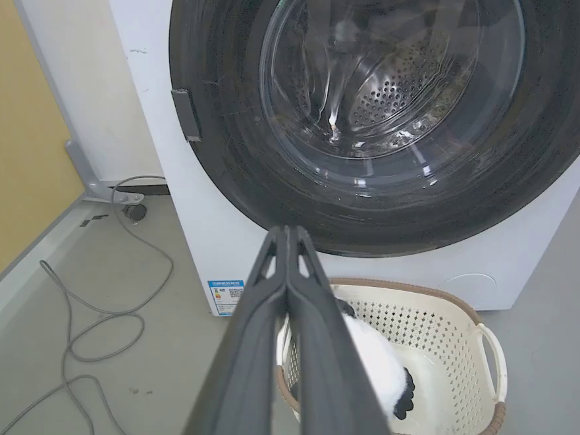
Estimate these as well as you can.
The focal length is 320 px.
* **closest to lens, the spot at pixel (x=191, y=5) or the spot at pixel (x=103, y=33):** the spot at pixel (x=191, y=5)
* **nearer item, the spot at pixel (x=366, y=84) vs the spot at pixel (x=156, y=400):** the spot at pixel (x=366, y=84)
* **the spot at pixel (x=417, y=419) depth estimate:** 20.2 inches
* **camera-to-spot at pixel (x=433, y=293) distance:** 21.2 inches
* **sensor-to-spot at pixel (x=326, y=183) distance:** 18.5 inches
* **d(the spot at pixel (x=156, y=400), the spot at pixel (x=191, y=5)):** 24.7 inches
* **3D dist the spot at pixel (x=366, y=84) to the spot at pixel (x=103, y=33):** 31.2 inches
